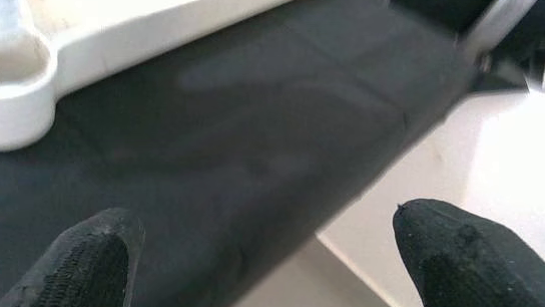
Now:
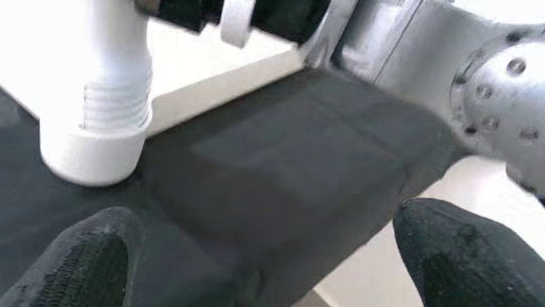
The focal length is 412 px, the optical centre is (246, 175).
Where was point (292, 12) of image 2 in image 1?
moved
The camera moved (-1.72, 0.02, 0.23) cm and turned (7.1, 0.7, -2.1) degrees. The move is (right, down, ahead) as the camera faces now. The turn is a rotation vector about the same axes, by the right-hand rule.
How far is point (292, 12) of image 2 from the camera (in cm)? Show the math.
Match in image 1: it moved, so can't triangulate
Depth by eye ≈ 14.2 cm
